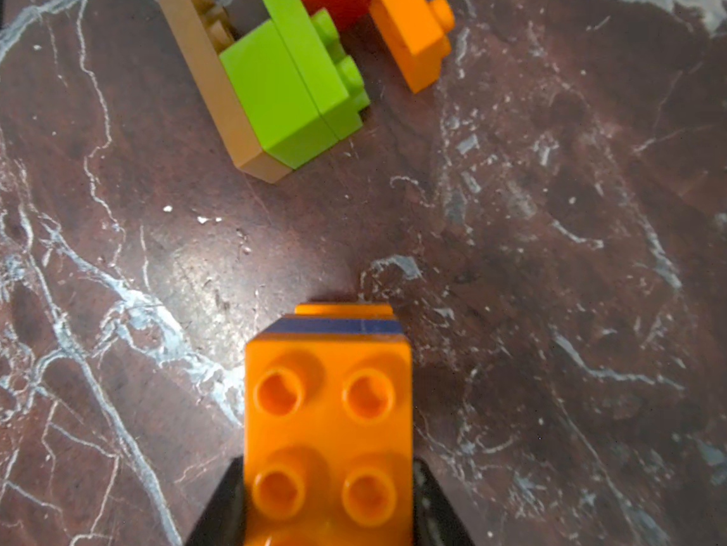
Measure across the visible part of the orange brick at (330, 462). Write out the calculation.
Physical size ≈ 3.0 cm
Endpoints: (244, 462), (410, 462)
Apparent size = 410 − 244 = 166 px
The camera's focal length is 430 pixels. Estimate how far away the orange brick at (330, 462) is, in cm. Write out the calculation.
Depth = focal length × physical size ÷ apparent size = 430 × 3.0 ÷ 166 = 7.8 cm
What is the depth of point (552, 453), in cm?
13.4
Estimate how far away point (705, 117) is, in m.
0.127
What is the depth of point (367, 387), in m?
0.079
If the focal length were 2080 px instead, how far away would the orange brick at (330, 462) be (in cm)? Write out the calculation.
Depth = focal length × physical size ÷ apparent size = 2080 × 3.0 ÷ 166 = 37.6 cm
